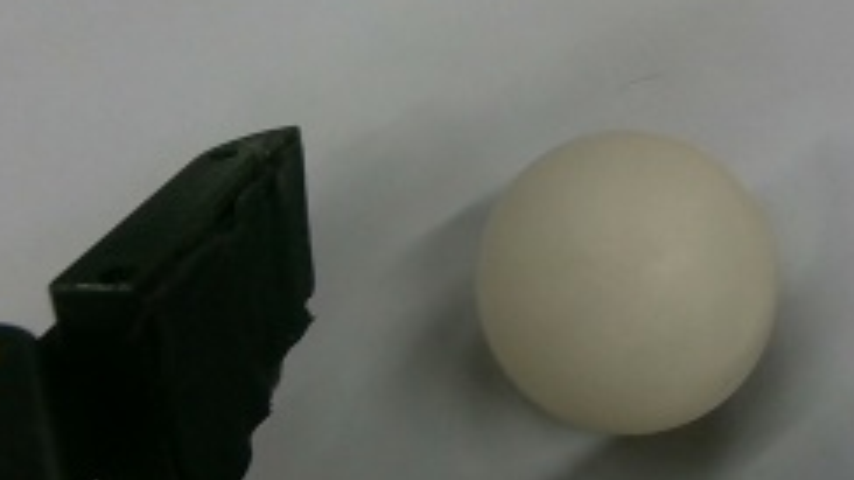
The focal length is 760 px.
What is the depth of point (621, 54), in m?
0.143
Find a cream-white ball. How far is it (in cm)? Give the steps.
Pixel: (628, 285)
Edge pixels: (474, 282), (775, 282)
Size in the image = 775 − 474 = 301 px
Real size ≈ 3.7 cm
Distance from the camera = focal length × real size / size in the image = 760 × 3.7 / 301 = 9.3 cm
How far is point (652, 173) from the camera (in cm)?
9.1
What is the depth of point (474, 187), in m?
0.131
